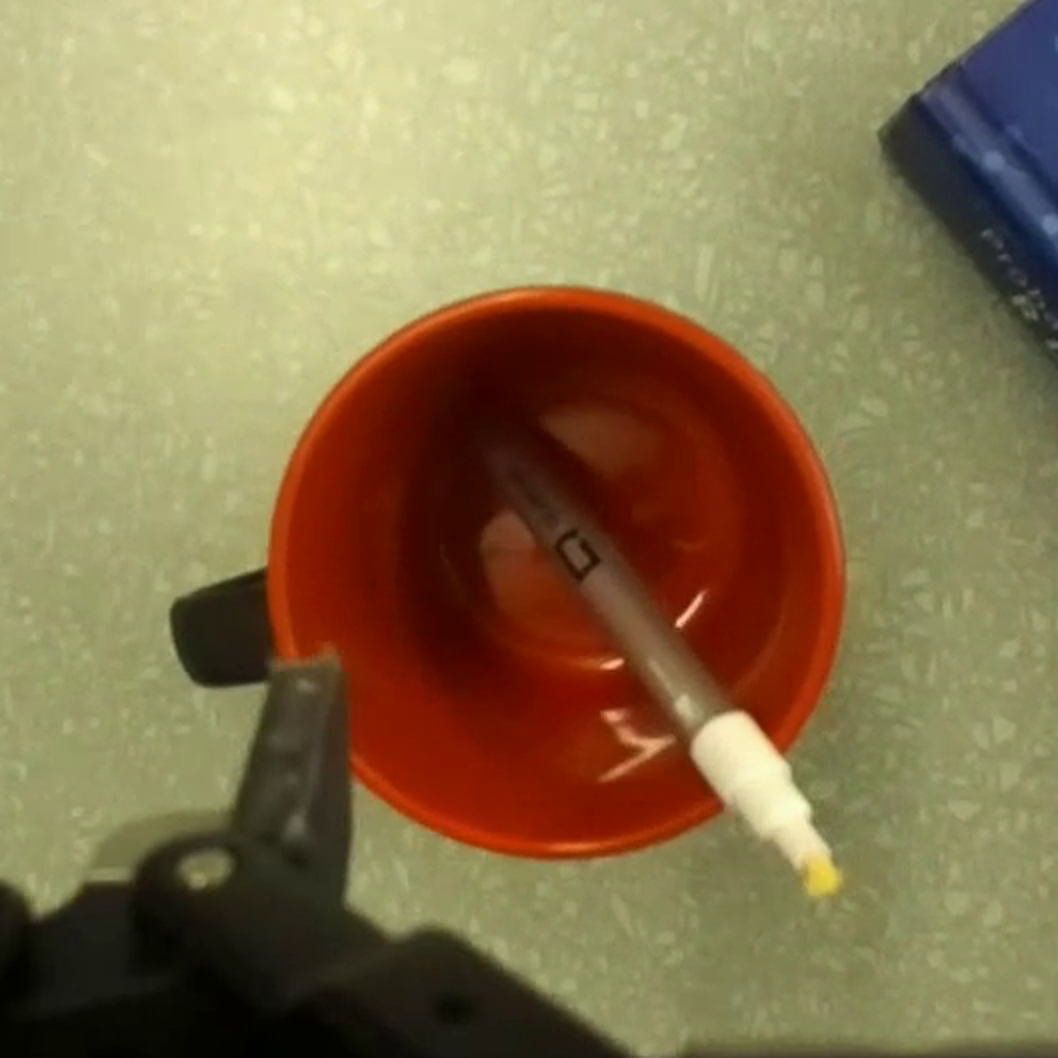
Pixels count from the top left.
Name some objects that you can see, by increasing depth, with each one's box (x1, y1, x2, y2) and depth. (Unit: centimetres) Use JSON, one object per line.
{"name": "paint marker", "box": [476, 426, 840, 898], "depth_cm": 21.2}
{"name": "red mug", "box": [172, 288, 846, 858], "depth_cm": 27.7}

